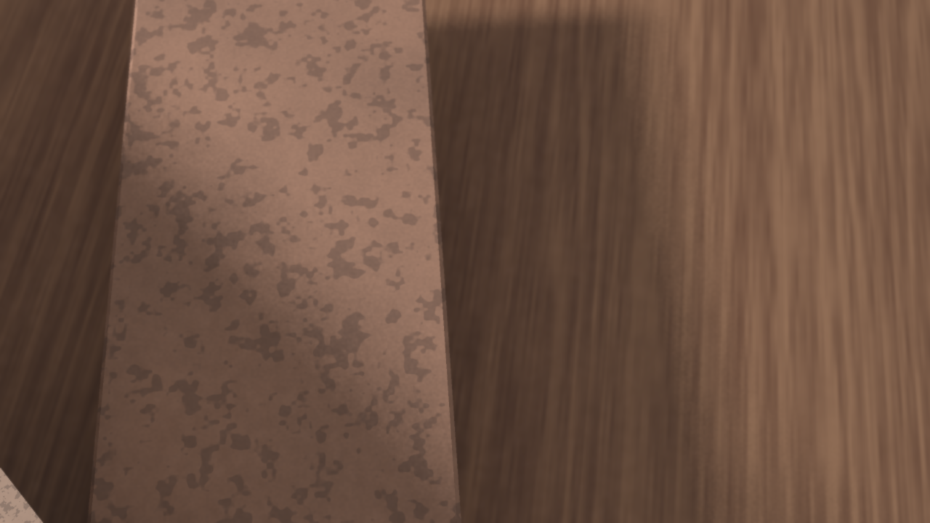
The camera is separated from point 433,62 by 32 cm.
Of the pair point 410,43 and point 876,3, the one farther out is point 876,3.
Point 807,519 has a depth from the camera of 26 cm.
